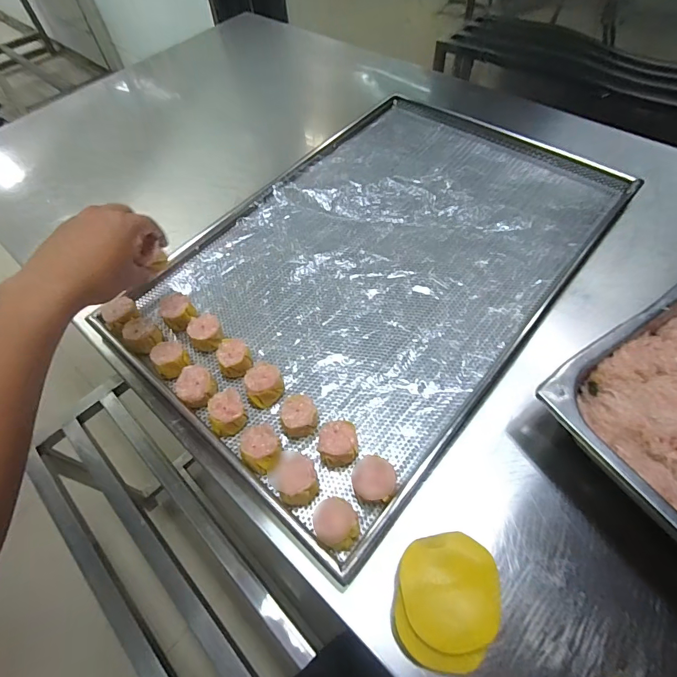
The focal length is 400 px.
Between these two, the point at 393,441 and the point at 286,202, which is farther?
the point at 286,202

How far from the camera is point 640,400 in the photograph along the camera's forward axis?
0.34 m

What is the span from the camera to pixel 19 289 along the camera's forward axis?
0.30 meters

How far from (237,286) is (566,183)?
0.49 m

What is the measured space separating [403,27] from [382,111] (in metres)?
0.89

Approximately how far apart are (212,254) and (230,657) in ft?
1.82

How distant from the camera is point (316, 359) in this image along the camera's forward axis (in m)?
0.46

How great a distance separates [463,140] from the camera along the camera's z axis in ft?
2.13

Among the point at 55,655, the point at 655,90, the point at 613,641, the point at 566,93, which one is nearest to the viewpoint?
the point at 613,641

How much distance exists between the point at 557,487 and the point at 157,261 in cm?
45.9

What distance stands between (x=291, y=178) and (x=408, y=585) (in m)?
0.53

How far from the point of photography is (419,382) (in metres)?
0.43

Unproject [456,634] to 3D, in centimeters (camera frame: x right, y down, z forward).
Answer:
(8.6, 21.7, 29.5)

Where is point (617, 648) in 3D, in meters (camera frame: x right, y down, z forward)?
(0.211, 0.234, 0.303)

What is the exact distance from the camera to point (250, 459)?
37.5 cm

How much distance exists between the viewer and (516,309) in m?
0.46

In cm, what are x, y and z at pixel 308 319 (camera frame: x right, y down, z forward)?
(-3.6, -2.3, 49.1)

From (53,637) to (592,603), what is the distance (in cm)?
122.7

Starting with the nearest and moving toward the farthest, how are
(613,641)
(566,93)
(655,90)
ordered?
(613,641) < (655,90) < (566,93)

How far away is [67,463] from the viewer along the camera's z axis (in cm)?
80.4

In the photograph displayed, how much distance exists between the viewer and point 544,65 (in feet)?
4.31

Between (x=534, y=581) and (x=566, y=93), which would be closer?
(x=534, y=581)
